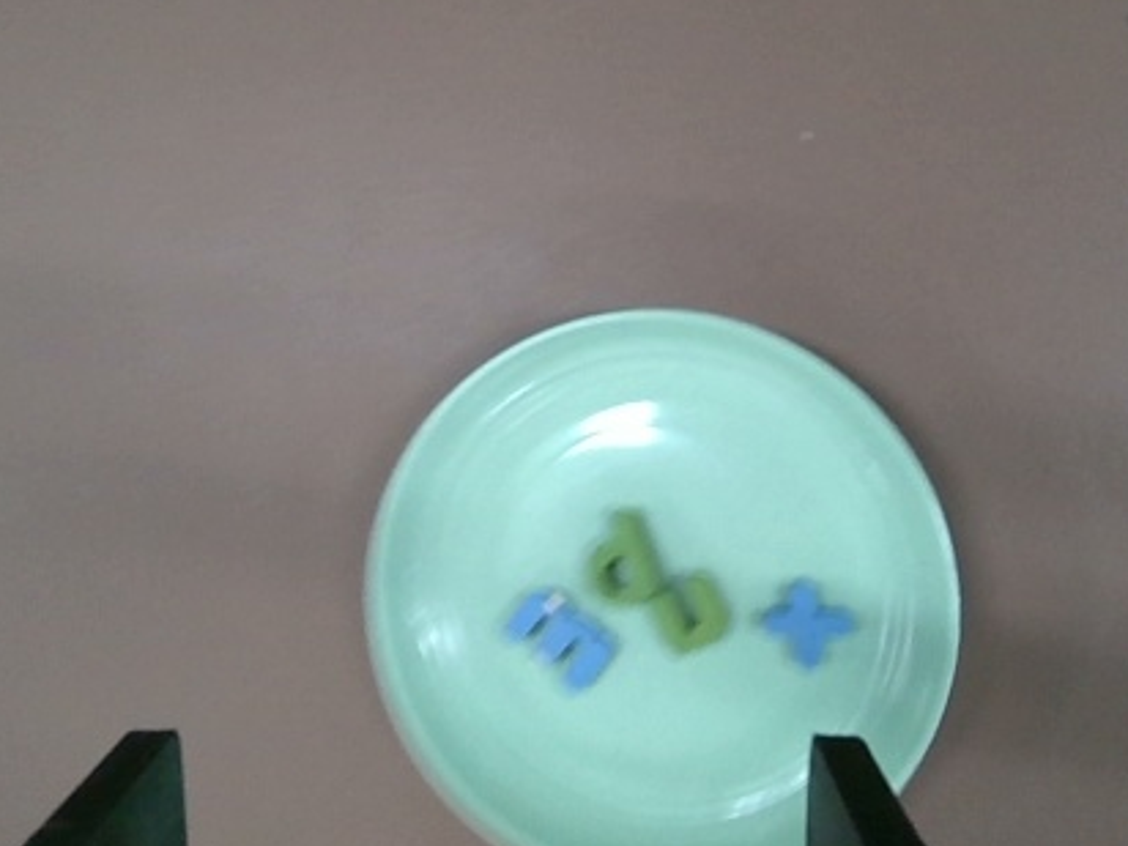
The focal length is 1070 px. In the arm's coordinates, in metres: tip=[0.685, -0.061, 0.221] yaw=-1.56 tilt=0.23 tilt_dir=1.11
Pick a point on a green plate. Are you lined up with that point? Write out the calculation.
Green plate: pixel (647, 784)
Spot straight below the gripper: (654, 577)
Error right in the image ≈ -0.005 m
Error up in the image ≈ -0.075 m
Image right, in the arm's axes = (cos(yaw), sin(yaw)) = (cos(-1.56), sin(-1.56)) = (0.011, -1.000)
Image up, in the arm's axes = (-sin(yaw), cos(yaw)) = (1.000, 0.011)
Move = error right × image right + error up × image up = -0.005 × (0.011, -1.000) + (-0.075) × (1.000, 0.011) = (-0.075, 0.004) m
Goal = tip + move = (0.685, -0.061) + (-0.075, 0.004) = (0.610, -0.057) m
Length of the move = √((-0.075)² + 0.004²) = 0.075 m
Lined up (within 0.02 m)? 0.075 ≥ 0.02, so no
